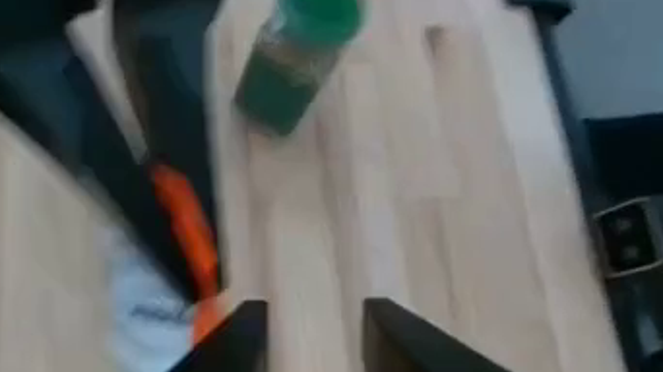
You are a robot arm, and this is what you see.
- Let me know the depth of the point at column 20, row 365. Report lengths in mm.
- 300mm
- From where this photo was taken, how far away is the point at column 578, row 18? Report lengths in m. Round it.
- 1.76m
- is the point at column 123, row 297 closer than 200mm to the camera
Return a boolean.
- False
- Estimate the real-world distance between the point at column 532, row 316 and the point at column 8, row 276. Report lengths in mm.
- 313mm
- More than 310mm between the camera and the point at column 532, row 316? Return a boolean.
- True
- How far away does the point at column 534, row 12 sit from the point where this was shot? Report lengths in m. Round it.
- 0.50m
